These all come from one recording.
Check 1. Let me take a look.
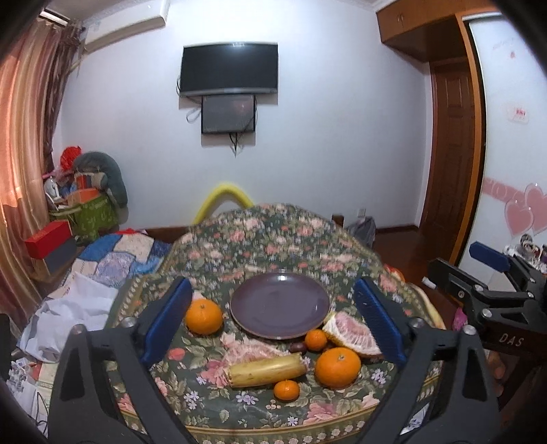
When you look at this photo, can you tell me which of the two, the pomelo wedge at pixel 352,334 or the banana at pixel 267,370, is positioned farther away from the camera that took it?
pomelo wedge
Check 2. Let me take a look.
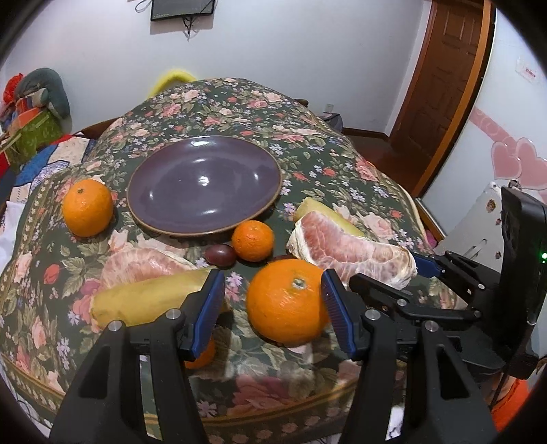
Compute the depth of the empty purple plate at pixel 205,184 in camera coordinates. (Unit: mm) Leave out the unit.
248
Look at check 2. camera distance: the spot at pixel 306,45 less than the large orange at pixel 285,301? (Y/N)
N.
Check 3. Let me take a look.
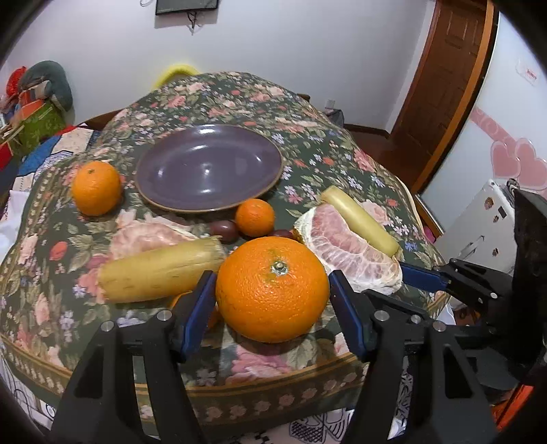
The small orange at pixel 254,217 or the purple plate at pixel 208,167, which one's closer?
small orange
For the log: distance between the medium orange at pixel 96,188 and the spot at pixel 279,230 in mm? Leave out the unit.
202
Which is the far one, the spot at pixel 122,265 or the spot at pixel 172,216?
spot at pixel 172,216
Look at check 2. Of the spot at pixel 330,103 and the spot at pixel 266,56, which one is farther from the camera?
spot at pixel 330,103
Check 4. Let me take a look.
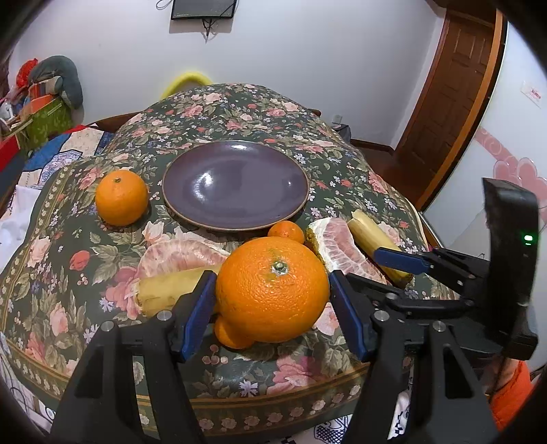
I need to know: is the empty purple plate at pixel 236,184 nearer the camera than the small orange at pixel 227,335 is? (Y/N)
N.
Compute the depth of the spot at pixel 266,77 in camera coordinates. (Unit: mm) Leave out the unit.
1261
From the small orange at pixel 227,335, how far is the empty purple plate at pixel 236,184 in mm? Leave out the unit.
199
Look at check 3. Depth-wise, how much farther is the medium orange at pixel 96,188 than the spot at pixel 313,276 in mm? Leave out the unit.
60
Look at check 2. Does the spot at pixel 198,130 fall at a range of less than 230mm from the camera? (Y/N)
N.
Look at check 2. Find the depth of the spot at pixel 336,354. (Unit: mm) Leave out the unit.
127
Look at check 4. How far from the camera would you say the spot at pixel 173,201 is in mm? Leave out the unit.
222
